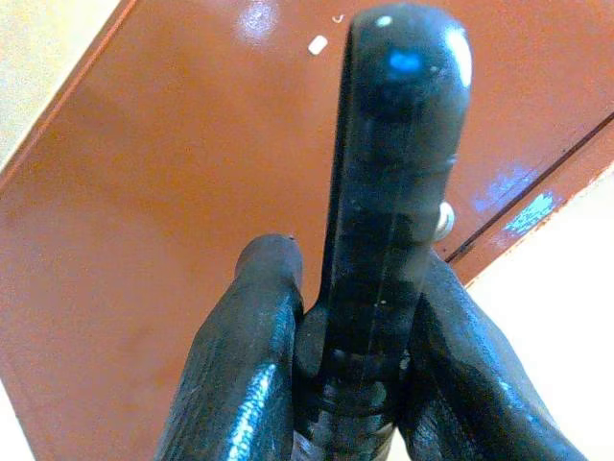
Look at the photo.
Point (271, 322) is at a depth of 6.8 cm.
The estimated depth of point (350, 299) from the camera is 6.6 cm.
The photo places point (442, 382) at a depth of 5.7 cm.
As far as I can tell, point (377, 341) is 6.0 cm from the camera.
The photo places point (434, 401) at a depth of 5.8 cm.
